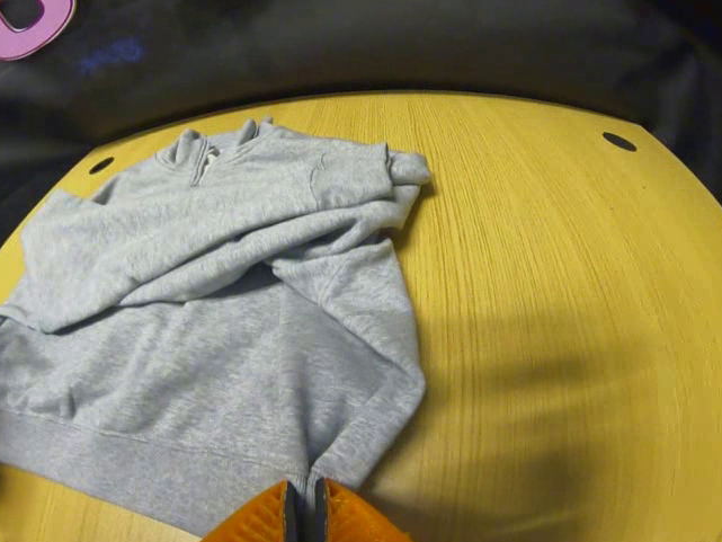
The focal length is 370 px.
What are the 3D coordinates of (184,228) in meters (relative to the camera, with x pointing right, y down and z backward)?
(-0.131, -0.041, -0.249)

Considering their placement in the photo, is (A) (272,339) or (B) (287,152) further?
(B) (287,152)

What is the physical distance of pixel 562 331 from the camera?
0.215 metres

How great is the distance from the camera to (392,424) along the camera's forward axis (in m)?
0.169

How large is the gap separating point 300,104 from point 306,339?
1.596ft

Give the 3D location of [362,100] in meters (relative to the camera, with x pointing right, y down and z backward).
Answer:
(0.014, -0.305, -0.513)

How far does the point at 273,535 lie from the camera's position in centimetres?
8.2

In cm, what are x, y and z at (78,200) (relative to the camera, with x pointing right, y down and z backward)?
(-30.6, -10.9, -31.0)

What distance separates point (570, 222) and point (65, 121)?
775 millimetres

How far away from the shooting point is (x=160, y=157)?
42.2cm

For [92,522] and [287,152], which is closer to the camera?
[92,522]

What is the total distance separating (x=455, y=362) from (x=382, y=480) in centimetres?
8.9

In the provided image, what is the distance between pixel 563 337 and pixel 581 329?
0.060ft

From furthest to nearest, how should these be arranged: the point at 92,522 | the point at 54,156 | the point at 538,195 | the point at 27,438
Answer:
the point at 54,156
the point at 538,195
the point at 27,438
the point at 92,522

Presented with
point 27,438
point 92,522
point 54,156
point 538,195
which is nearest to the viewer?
point 92,522

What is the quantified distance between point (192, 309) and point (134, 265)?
0.067 metres

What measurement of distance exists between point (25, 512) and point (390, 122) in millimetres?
609

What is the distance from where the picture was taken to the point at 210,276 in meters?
0.233

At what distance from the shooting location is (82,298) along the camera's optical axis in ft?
0.775

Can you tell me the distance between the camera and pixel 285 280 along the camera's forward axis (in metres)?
0.238

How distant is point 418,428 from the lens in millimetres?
179

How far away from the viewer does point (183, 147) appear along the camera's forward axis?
0.430 metres

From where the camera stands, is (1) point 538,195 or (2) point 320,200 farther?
(1) point 538,195
